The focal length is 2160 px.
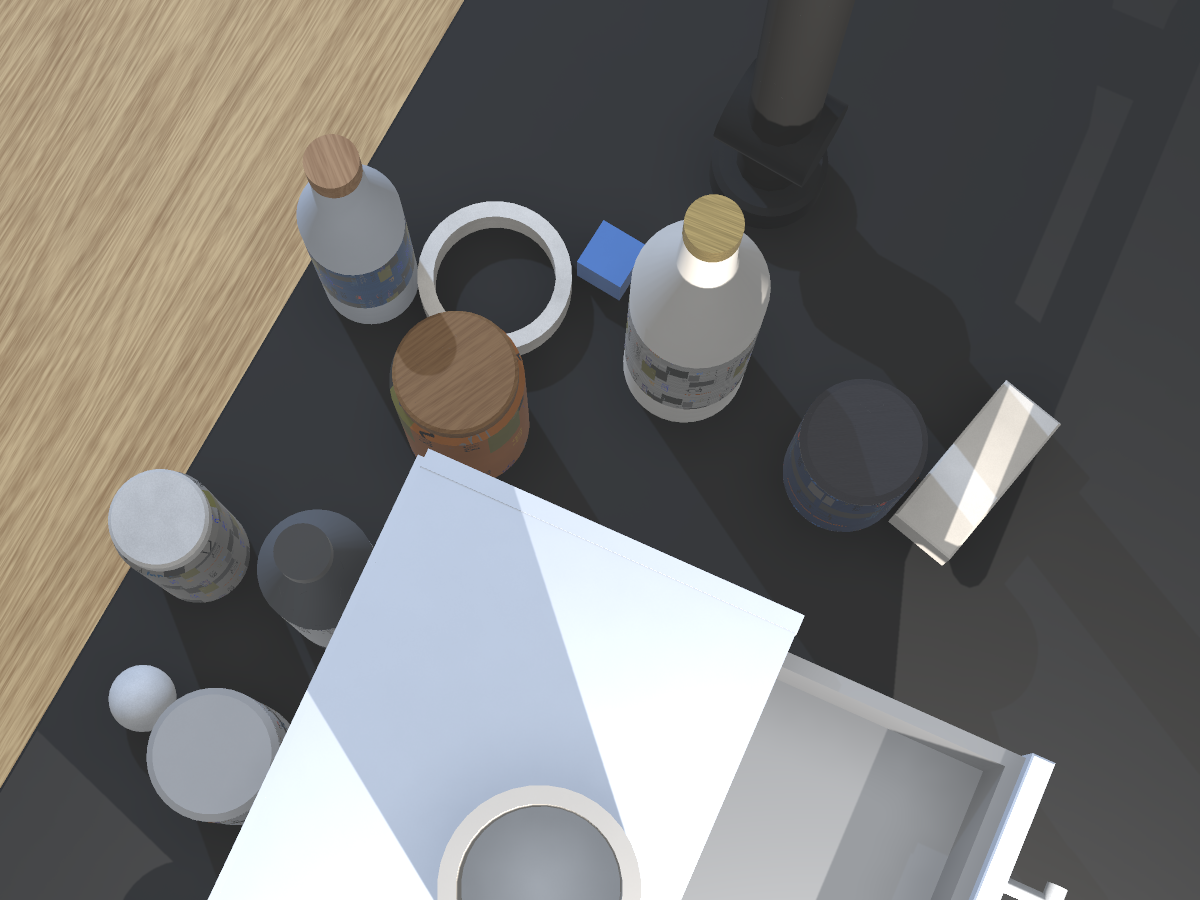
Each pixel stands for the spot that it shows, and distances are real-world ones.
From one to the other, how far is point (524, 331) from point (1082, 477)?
0.359 m

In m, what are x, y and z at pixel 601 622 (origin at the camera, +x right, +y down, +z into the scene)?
(0.001, 0.084, 1.054)

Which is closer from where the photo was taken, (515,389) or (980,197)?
(515,389)

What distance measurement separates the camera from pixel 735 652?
1052mm

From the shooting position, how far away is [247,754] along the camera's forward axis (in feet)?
3.931

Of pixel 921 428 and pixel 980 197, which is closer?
pixel 921 428

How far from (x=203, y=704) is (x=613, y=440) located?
1.010ft

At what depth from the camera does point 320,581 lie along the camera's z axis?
1147 millimetres

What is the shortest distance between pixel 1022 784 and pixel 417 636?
304 millimetres

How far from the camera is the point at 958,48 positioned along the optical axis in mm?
1397

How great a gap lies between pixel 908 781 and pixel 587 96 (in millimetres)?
507

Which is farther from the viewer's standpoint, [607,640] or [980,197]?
[980,197]

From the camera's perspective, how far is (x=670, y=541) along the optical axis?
4.379 ft

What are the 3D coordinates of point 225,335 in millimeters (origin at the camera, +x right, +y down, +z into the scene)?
(-376, -115, 2172)

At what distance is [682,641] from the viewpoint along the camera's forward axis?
3.455ft

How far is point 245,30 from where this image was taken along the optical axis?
223.4cm

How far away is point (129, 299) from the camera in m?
2.178
